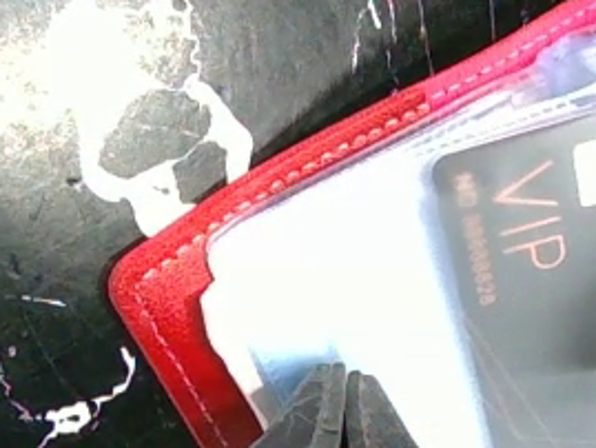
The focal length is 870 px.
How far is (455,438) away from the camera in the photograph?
0.152m

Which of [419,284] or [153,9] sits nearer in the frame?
[153,9]

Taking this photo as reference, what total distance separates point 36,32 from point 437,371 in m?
0.082

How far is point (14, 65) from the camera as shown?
0.361 feet

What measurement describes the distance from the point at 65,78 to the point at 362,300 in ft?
0.185

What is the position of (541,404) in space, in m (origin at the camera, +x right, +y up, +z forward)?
(0.043, -0.032, 0.150)

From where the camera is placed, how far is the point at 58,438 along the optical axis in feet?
0.418

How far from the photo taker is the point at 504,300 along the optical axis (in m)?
0.142

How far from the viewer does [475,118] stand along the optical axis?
0.451 feet

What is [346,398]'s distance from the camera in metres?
0.125

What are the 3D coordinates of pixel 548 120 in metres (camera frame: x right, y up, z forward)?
(0.039, 0.016, 0.133)

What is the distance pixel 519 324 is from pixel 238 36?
6.5 cm

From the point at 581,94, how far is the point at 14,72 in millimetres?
87

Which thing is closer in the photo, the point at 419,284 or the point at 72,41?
the point at 72,41

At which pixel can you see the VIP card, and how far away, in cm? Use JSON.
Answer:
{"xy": [592, 278], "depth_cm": 14.0}

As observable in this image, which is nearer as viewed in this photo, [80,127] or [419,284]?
[80,127]

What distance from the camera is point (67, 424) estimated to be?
12.8cm

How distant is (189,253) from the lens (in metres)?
0.129

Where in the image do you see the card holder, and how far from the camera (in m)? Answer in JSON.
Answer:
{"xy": [182, 333], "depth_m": 0.131}
